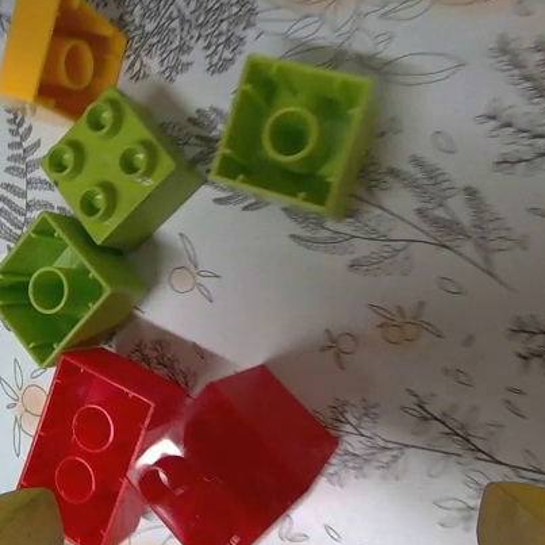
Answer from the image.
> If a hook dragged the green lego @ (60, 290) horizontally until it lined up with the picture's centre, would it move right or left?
right
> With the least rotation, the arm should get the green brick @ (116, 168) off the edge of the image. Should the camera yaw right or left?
right
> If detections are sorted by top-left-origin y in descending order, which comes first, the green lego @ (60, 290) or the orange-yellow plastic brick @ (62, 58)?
the green lego
